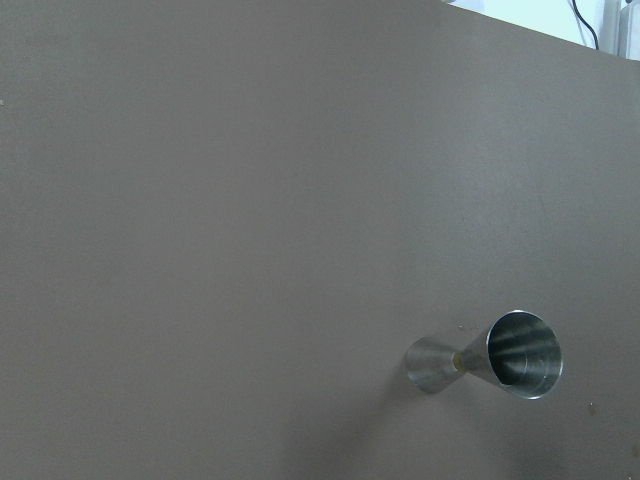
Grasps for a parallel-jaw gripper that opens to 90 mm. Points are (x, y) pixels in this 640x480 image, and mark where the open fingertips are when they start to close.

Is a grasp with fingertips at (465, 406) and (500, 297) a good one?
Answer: Yes

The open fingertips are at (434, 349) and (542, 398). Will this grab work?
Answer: Yes

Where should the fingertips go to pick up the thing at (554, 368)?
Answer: [[484, 299], [506, 417]]

